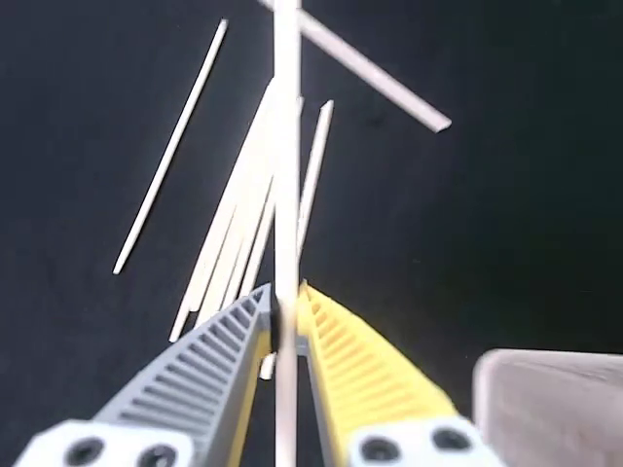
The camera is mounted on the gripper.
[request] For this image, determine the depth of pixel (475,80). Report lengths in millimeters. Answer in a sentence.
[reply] From the lens, pixel (475,80) is about 322 mm away.
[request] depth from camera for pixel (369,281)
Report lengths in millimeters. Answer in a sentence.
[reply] The range from the camera to pixel (369,281) is 305 mm.
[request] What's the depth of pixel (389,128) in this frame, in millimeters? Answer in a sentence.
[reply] From the viewpoint of this photo, pixel (389,128) is 320 mm away.
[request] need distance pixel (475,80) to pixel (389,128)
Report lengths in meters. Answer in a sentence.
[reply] The distance of pixel (475,80) from pixel (389,128) is about 0.072 m.
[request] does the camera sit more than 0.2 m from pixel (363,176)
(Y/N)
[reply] Y
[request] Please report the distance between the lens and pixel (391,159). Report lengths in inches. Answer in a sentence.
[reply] In camera coordinates, pixel (391,159) has a depth of 12.5 in.
